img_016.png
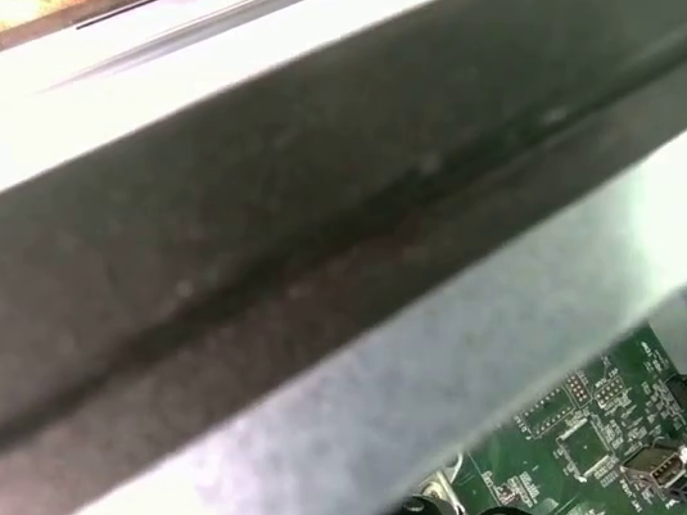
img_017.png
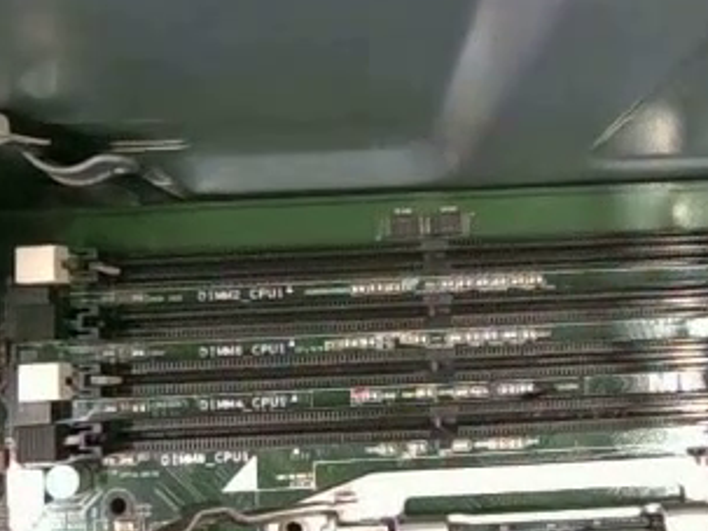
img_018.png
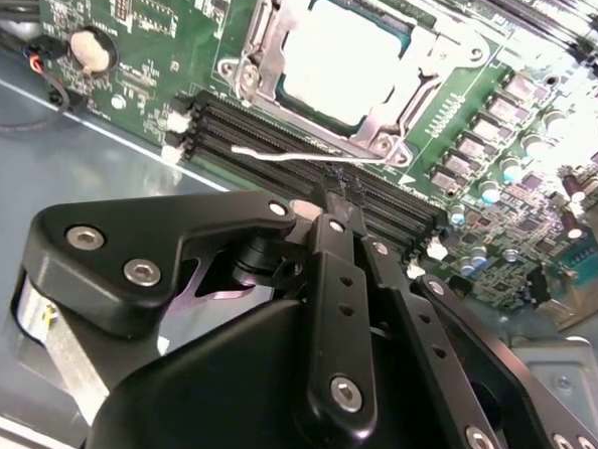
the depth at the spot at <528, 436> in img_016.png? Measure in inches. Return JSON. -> {"result_in": 7.0}
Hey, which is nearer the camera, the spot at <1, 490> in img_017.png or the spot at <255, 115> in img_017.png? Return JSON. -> {"result": "spot at <255, 115> in img_017.png"}
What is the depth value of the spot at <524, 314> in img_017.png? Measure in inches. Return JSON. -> {"result_in": 6.9}
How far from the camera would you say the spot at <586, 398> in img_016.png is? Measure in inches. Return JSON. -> {"result_in": 7.3}
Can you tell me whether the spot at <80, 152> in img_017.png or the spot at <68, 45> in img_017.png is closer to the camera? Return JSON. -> {"result": "spot at <68, 45> in img_017.png"}
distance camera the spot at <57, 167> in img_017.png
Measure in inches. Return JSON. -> {"result_in": 6.1}
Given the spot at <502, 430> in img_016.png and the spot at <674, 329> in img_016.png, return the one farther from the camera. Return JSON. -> {"result": "spot at <674, 329> in img_016.png"}
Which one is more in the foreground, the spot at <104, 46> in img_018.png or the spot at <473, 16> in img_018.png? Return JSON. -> {"result": "spot at <473, 16> in img_018.png"}
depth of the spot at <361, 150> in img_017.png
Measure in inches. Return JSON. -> {"result_in": 6.6}
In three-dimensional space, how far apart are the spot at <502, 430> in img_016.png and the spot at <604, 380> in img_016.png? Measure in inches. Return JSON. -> {"result_in": 1.8}
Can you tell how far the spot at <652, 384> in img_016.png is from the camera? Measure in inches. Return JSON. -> {"result_in": 7.5}
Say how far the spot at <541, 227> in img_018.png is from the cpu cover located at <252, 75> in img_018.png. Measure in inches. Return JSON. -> {"result_in": 6.4}
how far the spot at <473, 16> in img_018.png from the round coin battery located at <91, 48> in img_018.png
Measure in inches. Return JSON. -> {"result_in": 6.8}
